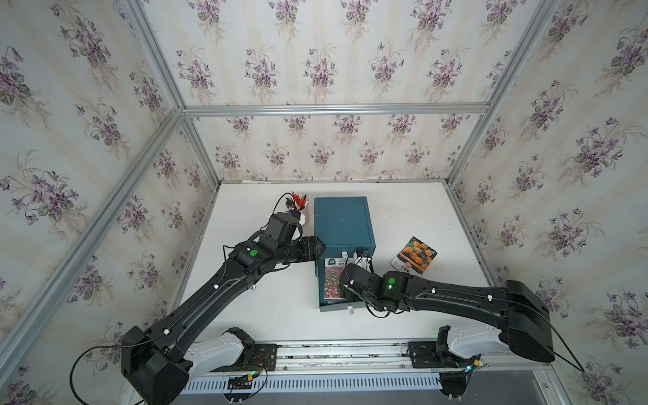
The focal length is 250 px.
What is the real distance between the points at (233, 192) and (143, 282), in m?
0.557
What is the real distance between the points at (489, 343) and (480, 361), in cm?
27.6
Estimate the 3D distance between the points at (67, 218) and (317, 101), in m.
0.812
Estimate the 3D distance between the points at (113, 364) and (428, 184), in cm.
133.9
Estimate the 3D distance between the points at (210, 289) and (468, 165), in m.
1.176
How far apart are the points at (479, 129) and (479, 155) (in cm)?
11.1
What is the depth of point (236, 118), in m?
1.011
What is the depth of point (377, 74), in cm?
90.3
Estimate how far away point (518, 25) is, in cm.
78.1
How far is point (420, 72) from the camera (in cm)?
88.8
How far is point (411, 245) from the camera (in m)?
0.998
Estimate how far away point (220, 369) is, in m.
0.720
